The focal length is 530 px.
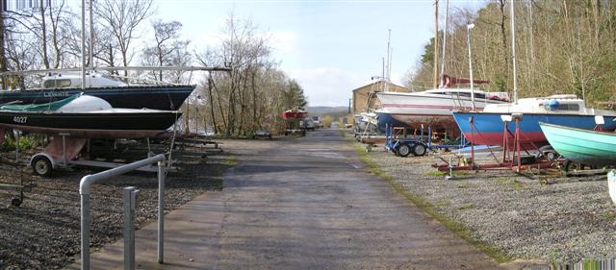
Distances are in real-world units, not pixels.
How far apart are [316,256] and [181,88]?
12.0 meters

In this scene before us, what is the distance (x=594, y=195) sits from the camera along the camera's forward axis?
9109mm

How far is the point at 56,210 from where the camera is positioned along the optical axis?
8.00m

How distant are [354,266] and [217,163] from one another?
12158 millimetres

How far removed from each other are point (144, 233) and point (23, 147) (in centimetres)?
1328

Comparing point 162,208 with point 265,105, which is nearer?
point 162,208

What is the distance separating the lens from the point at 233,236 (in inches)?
265

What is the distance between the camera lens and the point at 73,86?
17203 mm

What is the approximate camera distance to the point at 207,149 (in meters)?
22.6

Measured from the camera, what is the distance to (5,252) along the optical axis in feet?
18.2

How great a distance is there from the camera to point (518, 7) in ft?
98.8

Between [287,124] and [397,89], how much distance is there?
50.5 feet

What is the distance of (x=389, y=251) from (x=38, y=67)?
79.8 ft

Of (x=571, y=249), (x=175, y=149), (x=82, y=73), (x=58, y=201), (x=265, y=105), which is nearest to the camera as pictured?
(x=571, y=249)

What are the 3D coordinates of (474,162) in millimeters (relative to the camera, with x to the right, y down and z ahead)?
(4541, 759, 14359)

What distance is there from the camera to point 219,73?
143ft

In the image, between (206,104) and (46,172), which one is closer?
(46,172)

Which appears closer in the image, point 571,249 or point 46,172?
point 571,249

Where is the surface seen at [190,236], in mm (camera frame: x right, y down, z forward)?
(-1493, 1292, 6688)

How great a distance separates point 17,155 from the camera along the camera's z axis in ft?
46.2

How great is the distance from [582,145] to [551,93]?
11187mm

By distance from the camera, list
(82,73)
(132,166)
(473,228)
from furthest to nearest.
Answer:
1. (82,73)
2. (473,228)
3. (132,166)

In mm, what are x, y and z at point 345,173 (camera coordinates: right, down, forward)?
(1033, 1074, 14727)
